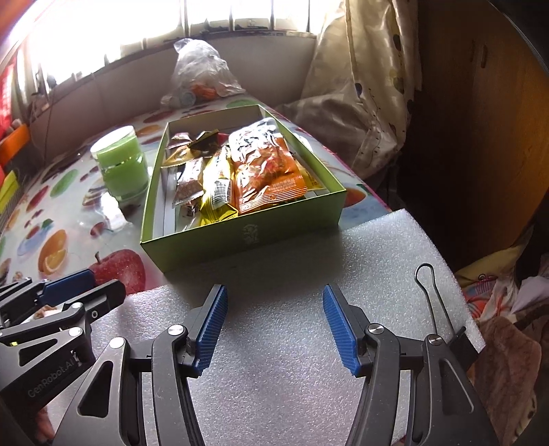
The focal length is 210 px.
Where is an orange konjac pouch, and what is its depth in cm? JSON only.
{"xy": [267, 177], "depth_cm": 16.0}
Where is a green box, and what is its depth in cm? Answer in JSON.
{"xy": [201, 243], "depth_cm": 13.4}
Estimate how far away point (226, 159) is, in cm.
18.4
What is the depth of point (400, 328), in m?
0.105
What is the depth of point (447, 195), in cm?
55.8
